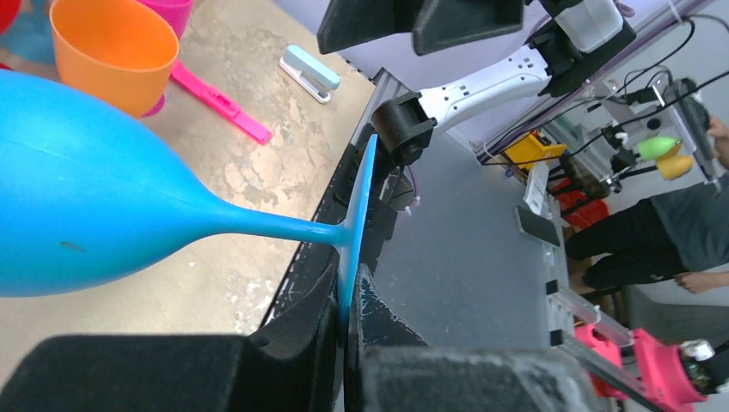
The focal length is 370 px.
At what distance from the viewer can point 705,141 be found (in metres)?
0.579

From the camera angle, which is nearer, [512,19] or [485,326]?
[512,19]

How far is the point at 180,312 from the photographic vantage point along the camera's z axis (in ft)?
1.213

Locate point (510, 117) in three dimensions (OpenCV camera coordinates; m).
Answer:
(0.306, -0.202, 0.803)

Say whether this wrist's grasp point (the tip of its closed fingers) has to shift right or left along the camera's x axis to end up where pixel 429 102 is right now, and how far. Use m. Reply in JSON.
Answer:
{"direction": "right", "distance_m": 0.090}

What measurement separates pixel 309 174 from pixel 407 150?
0.497 feet

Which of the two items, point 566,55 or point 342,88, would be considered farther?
point 342,88

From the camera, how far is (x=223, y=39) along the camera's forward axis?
0.583 metres

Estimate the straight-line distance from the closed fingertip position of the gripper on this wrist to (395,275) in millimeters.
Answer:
410

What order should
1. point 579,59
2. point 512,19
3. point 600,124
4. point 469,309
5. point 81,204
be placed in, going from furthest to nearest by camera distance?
point 600,124
point 469,309
point 579,59
point 512,19
point 81,204

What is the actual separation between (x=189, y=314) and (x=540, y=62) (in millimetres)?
550

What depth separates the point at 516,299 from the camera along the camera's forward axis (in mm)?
694

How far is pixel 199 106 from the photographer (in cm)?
49.7

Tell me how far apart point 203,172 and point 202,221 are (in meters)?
0.366

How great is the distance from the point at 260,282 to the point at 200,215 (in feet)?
1.079

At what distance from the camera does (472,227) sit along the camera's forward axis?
2.357ft

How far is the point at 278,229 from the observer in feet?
0.420

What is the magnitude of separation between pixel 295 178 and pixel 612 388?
77.5cm

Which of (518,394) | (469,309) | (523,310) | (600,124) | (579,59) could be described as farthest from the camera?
(600,124)

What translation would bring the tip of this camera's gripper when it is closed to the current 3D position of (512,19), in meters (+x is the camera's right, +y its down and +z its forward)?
(0.091, -0.136, 0.065)

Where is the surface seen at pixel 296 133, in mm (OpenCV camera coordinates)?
(-115, -119, 578)

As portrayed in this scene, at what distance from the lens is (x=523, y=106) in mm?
777

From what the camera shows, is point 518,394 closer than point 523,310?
Yes

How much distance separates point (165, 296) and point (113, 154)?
0.999 feet

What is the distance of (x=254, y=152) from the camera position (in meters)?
0.516

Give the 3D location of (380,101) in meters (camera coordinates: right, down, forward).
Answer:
(0.021, -0.219, 0.749)

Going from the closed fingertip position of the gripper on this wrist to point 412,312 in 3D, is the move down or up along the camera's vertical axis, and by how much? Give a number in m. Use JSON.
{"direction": "down", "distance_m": 0.124}
